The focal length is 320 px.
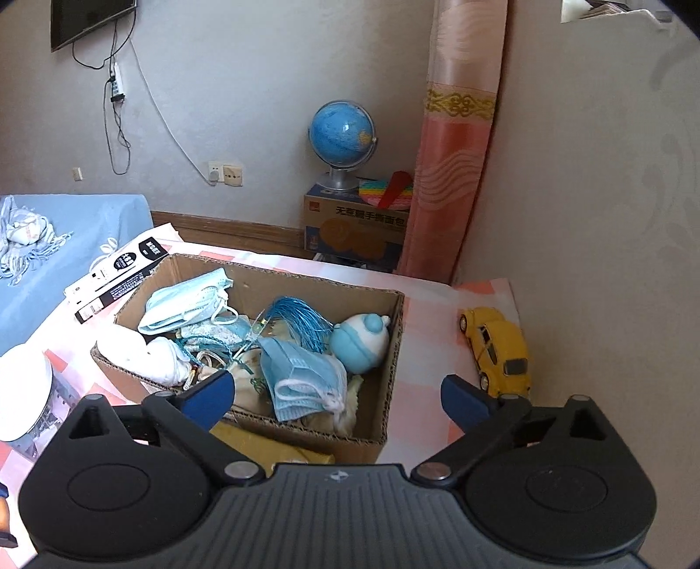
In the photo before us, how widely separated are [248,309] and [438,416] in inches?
7.94

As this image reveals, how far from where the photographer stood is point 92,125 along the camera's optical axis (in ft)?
3.73

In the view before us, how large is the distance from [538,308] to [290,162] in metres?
1.07

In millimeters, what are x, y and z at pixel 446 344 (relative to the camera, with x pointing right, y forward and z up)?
(107, 315, -46)

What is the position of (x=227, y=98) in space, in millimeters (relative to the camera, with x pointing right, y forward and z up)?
(-422, 1013, 758)

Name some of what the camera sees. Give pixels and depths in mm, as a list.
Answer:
- blue round plush (358, 345): 250 mm
- blue face mask (302, 377): 179 mm
- yellow toy car (497, 348): 266 mm
- blue tassel (298, 322): 282 mm

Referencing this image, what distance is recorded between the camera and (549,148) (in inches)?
11.98

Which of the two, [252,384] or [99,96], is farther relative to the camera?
[99,96]

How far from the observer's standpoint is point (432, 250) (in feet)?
2.55

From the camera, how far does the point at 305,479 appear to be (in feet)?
0.17

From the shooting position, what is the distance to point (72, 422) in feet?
0.19

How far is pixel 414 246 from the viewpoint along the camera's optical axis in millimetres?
784

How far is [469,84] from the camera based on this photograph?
50.8 centimetres

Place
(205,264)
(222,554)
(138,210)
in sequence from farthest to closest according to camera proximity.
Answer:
(138,210) > (205,264) > (222,554)

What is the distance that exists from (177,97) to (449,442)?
1.44 meters

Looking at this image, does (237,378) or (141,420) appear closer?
(141,420)

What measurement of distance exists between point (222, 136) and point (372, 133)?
63.4cm

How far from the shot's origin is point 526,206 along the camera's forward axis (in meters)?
0.38
